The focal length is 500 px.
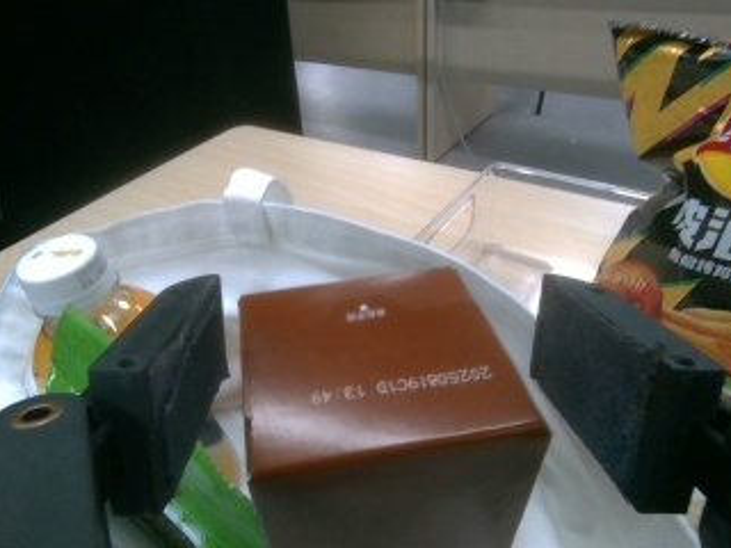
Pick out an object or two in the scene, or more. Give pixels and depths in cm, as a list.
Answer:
- brown box [366,396]: 9.2 cm

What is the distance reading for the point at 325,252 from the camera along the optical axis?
0.25m

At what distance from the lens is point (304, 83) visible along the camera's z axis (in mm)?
2675

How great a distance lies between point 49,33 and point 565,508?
136.9 cm

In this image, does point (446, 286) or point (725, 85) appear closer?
point (446, 286)

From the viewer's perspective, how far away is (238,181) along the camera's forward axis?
251mm

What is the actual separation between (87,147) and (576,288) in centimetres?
142.4

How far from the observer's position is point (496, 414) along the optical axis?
0.291 feet

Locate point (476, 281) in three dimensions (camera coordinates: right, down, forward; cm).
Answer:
(4.1, 0.3, 18.8)

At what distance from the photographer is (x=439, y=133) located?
1.84 metres

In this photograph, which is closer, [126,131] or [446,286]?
[446,286]

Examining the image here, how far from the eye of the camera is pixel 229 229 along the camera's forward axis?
0.868 ft

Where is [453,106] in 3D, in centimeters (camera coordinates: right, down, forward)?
(31.6, -61.0, 182.5)

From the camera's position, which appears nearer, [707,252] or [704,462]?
[704,462]

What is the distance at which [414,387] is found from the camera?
9.3 centimetres

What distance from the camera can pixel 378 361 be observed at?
0.321ft

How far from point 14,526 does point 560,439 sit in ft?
0.56
